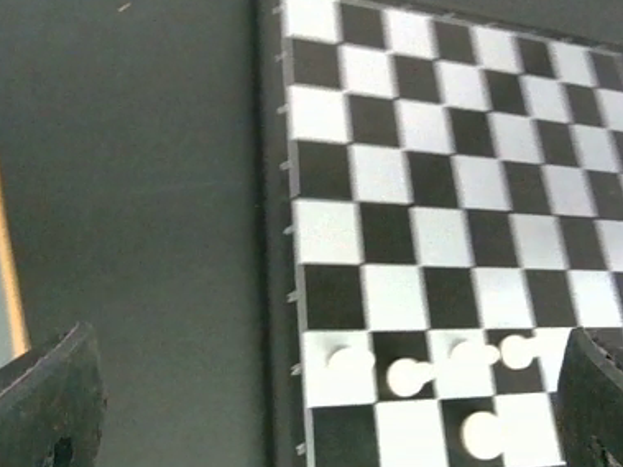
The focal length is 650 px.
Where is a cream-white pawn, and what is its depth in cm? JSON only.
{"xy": [410, 374], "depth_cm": 29.0}
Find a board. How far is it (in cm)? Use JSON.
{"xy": [467, 184], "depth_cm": 35.6}
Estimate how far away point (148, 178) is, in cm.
30.5
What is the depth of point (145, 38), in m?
0.338
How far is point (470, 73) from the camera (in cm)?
39.5
